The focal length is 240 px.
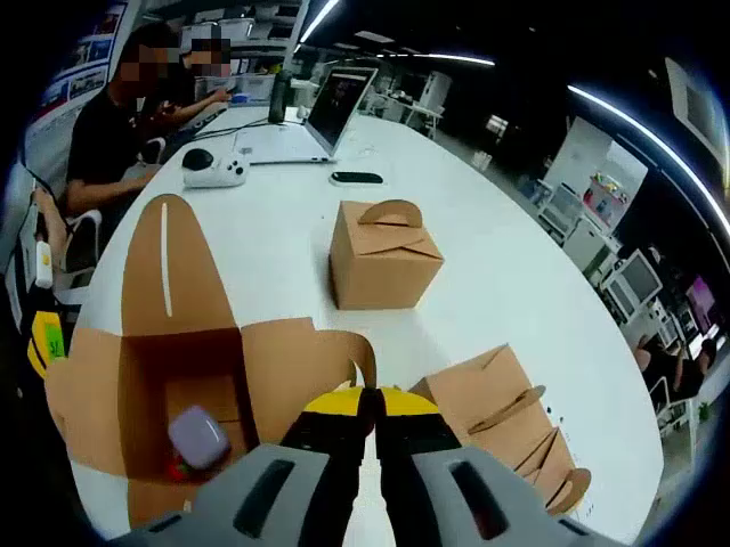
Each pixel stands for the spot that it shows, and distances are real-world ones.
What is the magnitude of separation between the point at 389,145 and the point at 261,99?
1.480m

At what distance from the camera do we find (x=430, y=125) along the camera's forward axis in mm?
4332

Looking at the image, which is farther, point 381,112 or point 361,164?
point 381,112

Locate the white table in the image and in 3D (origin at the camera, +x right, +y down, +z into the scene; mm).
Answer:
(503, 285), at (234, 20, 380)

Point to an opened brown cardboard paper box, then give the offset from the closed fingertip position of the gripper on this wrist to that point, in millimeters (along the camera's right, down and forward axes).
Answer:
(195, 386), offset (-167, 45, 27)

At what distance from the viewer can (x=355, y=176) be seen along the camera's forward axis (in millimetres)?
490

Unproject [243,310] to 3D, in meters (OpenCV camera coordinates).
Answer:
(-0.133, 0.038, 0.226)

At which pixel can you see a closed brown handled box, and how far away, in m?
[383,253], 0.216 m

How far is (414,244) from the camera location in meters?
0.233

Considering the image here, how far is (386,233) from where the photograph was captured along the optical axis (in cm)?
23.4

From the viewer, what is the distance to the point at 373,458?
0.160 metres

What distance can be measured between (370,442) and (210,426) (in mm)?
132

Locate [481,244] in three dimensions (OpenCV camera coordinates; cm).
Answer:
(22.9, -6.1, 45.7)

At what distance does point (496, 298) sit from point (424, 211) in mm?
233

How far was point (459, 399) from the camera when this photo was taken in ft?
0.440

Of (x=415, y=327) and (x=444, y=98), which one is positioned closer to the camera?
(x=415, y=327)

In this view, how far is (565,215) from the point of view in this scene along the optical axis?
2154 millimetres

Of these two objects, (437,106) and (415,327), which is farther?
(437,106)

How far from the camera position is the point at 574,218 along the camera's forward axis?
2056 millimetres

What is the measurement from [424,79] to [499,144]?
7.127 feet
